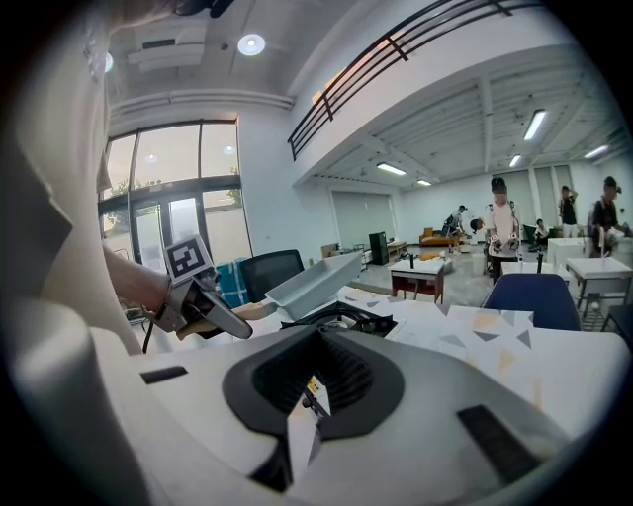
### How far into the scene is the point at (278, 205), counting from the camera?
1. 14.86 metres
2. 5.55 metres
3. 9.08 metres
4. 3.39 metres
4. 3.39 metres

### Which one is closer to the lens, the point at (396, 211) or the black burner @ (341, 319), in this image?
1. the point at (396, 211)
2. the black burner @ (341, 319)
2. the black burner @ (341, 319)

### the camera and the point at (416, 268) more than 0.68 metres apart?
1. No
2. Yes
2. Yes

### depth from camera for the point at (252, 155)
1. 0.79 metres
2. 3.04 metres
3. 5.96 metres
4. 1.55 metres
2. 3.04 metres

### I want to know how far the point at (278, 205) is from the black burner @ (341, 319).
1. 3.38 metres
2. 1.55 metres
1. 3.38 metres

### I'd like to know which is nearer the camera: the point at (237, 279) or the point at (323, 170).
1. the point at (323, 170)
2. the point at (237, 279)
2. the point at (237, 279)

